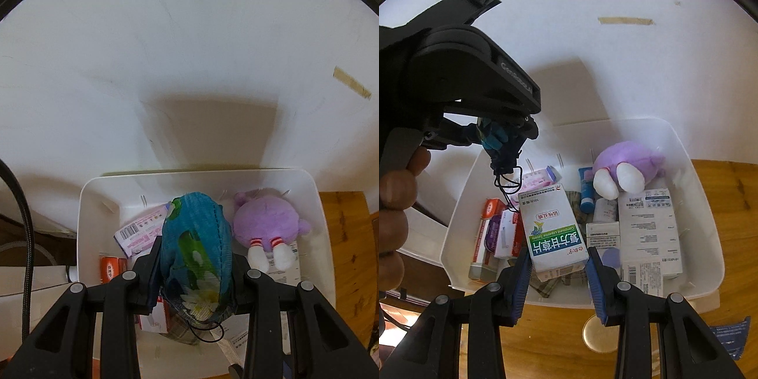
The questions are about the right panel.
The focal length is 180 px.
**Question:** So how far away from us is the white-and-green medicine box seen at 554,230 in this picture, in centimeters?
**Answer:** approx. 12.0 centimeters

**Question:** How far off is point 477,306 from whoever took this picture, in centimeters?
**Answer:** approx. 5.6 centimeters

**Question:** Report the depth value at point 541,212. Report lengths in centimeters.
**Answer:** approx. 13.0 centimeters

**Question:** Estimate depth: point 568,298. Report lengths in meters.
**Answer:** approx. 0.196 meters

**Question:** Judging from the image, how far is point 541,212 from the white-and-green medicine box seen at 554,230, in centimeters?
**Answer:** approx. 1.8 centimeters

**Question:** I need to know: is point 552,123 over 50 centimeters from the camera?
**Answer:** no

